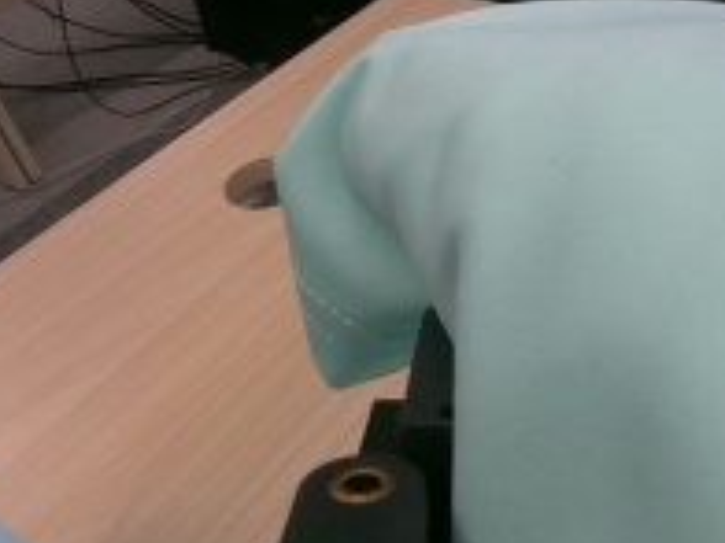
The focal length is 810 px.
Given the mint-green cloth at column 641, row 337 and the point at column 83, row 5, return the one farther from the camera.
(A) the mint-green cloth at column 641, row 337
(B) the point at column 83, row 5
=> B
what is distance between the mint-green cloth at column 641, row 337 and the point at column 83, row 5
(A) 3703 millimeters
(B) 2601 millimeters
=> B
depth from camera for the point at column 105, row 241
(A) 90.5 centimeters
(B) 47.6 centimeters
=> B
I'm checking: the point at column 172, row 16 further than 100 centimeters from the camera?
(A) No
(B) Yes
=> B
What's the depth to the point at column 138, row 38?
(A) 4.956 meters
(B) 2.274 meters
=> B
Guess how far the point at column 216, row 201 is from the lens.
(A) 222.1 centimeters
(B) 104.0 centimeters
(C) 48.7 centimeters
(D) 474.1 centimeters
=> C
